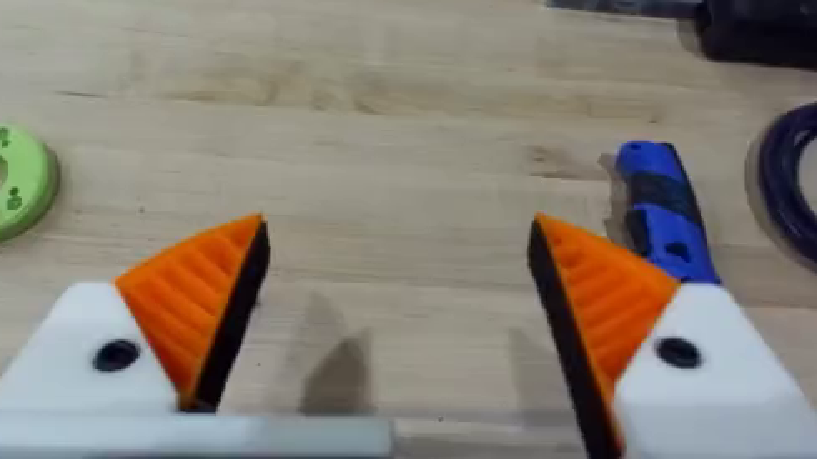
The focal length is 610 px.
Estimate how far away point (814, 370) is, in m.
0.421
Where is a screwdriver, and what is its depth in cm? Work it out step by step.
Position in the image: (661, 212)
Edge pixels: (627, 226), (697, 206)
Apparent span = √((697 - 627)² + (226 - 206)²) = 73 px
Actual span ≈ 4.8 cm
Distance from the camera = focal length · actual span / apparent span = 610 · 4.8 / 73 = 40.1 cm
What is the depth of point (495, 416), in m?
0.399
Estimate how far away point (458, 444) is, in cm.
39.1
